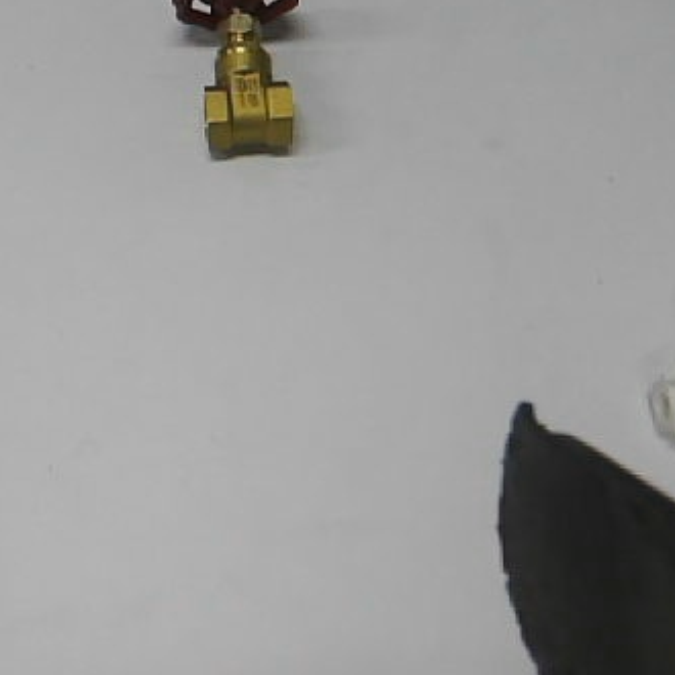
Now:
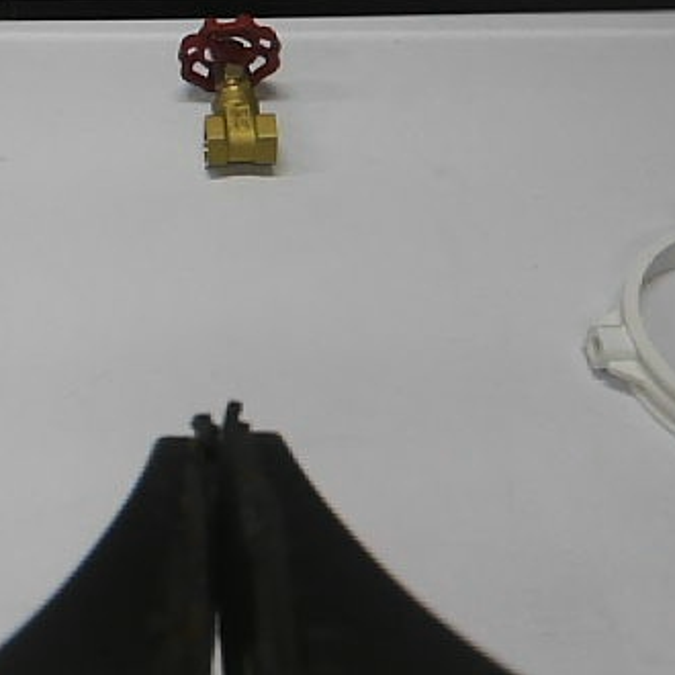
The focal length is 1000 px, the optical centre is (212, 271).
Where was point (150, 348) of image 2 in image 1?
[140, 407]
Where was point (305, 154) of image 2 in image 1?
[330, 122]
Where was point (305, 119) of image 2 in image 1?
[331, 69]
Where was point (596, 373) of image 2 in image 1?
[661, 434]
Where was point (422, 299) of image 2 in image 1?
[460, 333]
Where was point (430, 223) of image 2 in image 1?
[475, 222]
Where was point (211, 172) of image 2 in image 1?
[215, 155]
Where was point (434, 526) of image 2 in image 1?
[459, 647]
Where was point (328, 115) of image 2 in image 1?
[358, 61]
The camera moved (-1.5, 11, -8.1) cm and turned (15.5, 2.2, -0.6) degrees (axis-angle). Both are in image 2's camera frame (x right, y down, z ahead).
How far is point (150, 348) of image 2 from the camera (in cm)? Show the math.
Same point in image 1: (140, 407)
Lens distortion: small
With the camera's turn undone = (140, 407) rotated by (-15.5, -2.2, 0.6) degrees = (91, 701)
Parallax in y = 701 - 348 = 353 px
Pixels from centre = 701 - 271 = 430 px
Depth = (focal length × move down - pixels from centre × move ahead) / parallax = (1000 × 11 - 430 × (-8.1)) / 353 = (11000 - (-3483)) / 353 = 14483 / 353 = 41.0 cm
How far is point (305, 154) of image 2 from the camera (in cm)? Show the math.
Same point in image 1: (330, 122)
Lens distortion: small
With the camera's turn undone = (330, 122) rotated by (-15.5, -2.2, 0.6) degrees = (291, 395)
Parallax in y = 395 - 154 = 241 px
Pixels from centre = 395 - 271 = 124 px
Depth = (focal length × move down - pixels from centre × move ahead) / parallax = (1000 × 11 - 124 × (-8.1)) / 241 = (11000 - (-1004.4)) / 241 = 12004.4 / 241 = 49.8 cm
